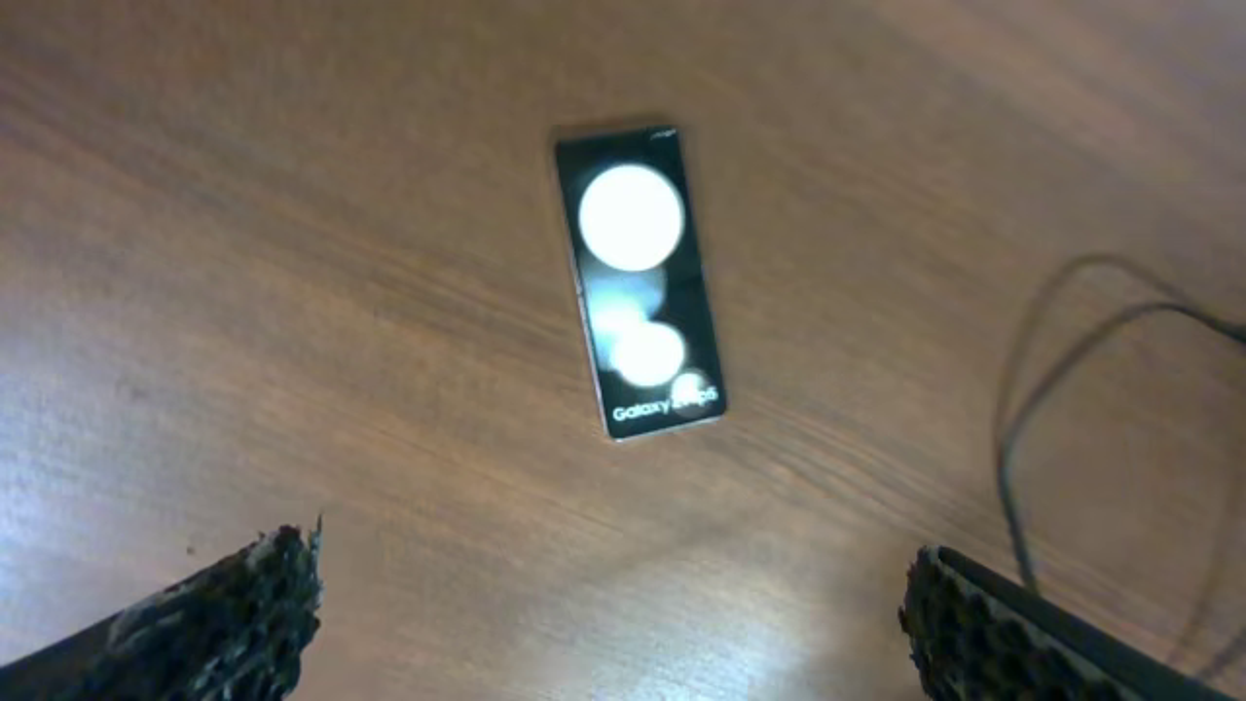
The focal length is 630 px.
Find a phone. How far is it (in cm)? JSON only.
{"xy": [643, 295], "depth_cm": 34.5}
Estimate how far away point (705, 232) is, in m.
0.35
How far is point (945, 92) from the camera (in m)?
0.38
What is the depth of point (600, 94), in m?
0.34
